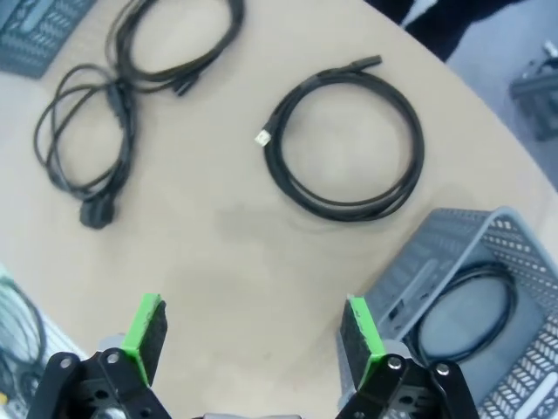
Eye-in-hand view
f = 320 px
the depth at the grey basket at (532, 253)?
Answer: 0.22 meters.
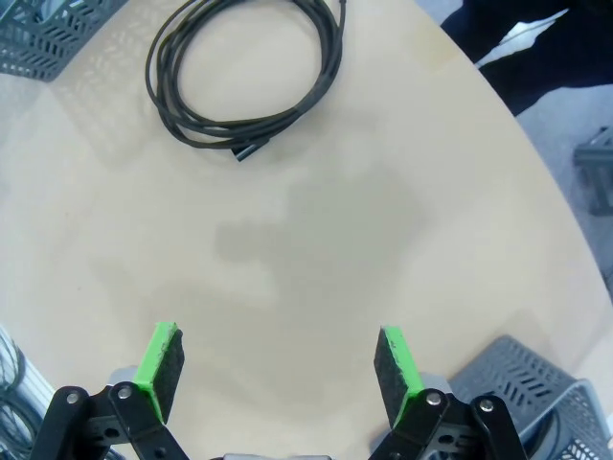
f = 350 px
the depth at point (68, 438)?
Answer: 0.07 meters.
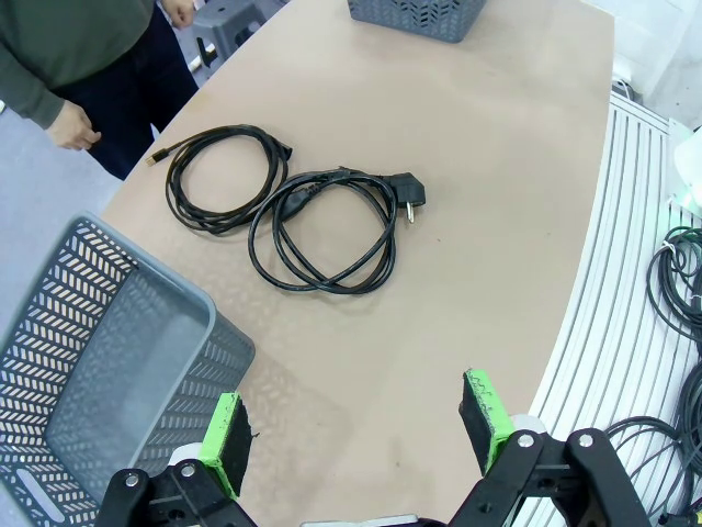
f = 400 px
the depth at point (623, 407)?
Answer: 0.46 meters.
